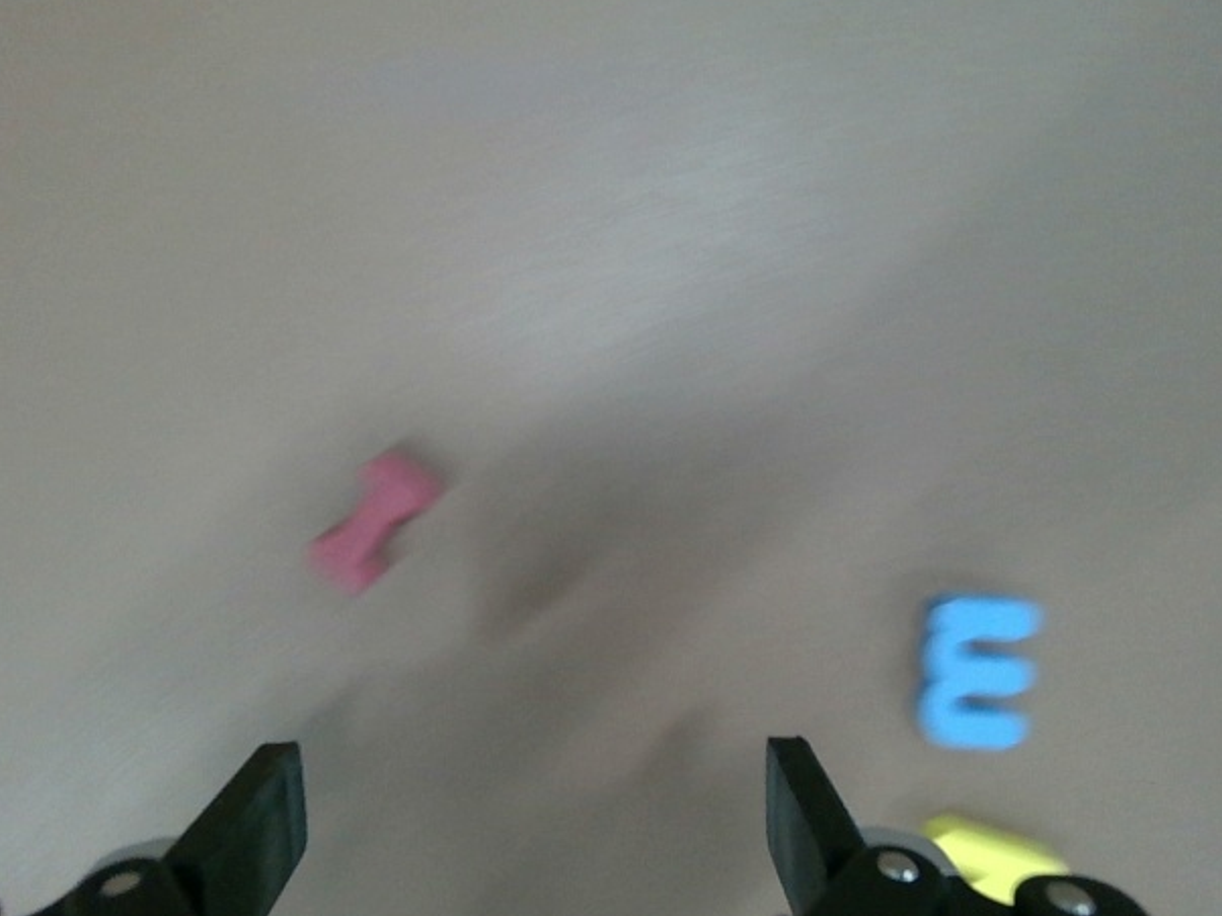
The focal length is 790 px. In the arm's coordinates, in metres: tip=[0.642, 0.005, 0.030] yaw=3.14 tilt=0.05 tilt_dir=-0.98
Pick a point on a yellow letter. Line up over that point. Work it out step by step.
Yellow letter: at (994, 854)
Going straight down, the gripper lands at: (549, 685)
Offset right in the picture ≈ 0.113 m
Offset up in the picture ≈ -0.045 m
Picture right, in the arm's axes = (cos(yaw), sin(yaw)) = (cos(3.14), sin(3.14)) = (-1.000, 0.002)
Picture up, in the arm's axes = (-sin(yaw), cos(yaw)) = (-0.002, -1.000)
Move = offset right · picture right + offset up · picture up = 0.113 · (-1.000, 0.002) + (-0.045) · (-0.002, -1.000) = (-0.113, 0.045) m
Goal = tip + move = (0.642, 0.005) + (-0.113, 0.045) = (0.529, 0.050) m
Distance to move = √((-0.113)² + 0.045²) = 0.122 m
Lined up before the move (within 0.02 m)? 0.122 ≥ 0.02, so no
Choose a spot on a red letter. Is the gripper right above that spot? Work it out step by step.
Red letter: at (373, 519)
Going straight down, the gripper lands at: (549, 685)
Offset right in the picture ≈ -0.042 m
Offset up in the picture ≈ 0.044 m
Picture right, in the arm's axes = (cos(yaw), sin(yaw)) = (cos(3.14), sin(3.14)) = (-1.000, 0.002)
Picture up, in the arm's axes = (-sin(yaw), cos(yaw)) = (-0.002, -1.000)
Move = offset right · picture right + offset up · picture up = -0.042 · (-1.000, 0.002) + 0.044 · (-0.002, -1.000) = (0.042, -0.044) m
Goal = tip + move = (0.642, 0.005) + (0.042, -0.044) = (0.684, -0.039) m
Distance to move = √(0.042² + (-0.044)²) = 0.061 m
Lined up (within 0.02 m)? 0.061 ≥ 0.02, so no
